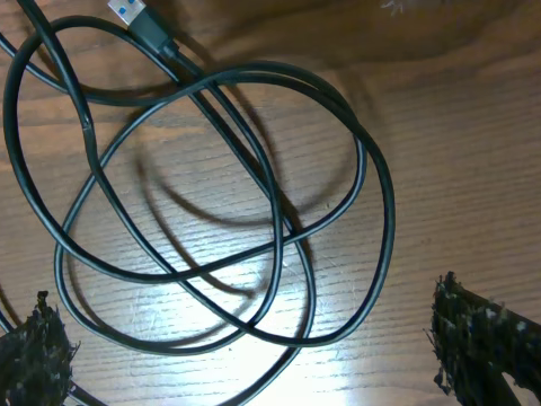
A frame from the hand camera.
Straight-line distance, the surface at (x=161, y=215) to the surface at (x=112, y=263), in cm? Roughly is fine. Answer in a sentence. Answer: distance from the surface at (x=161, y=215) to the surface at (x=112, y=263) is roughly 4 cm
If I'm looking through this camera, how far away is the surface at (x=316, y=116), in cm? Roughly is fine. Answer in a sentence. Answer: The camera is separated from the surface at (x=316, y=116) by 19 cm.
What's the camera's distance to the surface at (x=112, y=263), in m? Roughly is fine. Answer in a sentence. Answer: The surface at (x=112, y=263) lies at roughly 0.20 m from the camera.
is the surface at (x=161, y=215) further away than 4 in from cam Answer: yes
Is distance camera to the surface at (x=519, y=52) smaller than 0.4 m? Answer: yes
